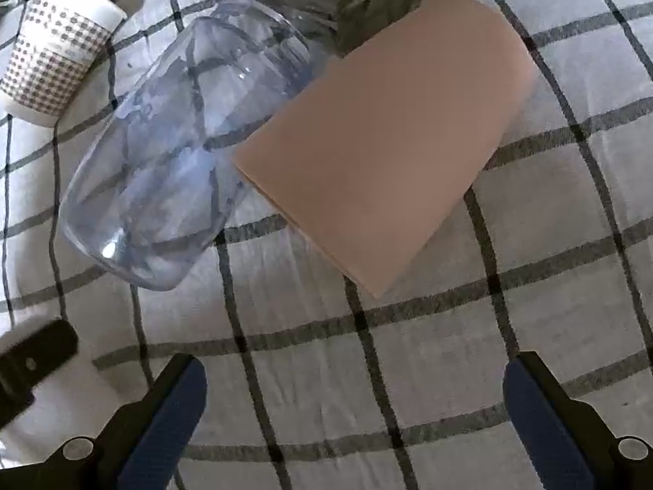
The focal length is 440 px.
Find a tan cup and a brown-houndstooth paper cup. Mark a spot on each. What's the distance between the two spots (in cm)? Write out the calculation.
Tan cup: at (369, 158), depth ≈ 13.3 cm
Brown-houndstooth paper cup: at (70, 21), depth ≈ 21.2 cm
Gap in the image plane ≈ 21.4 cm
Depth gap = 21.2 − 13.3 = 7.9 cm
Straight-line distance = √(gap in the image plane² + depth gap²) = √(21.4² + 7.9²) = 22.8 cm
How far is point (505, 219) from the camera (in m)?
0.18
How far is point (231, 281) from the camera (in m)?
0.20
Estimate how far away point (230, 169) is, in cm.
16.9
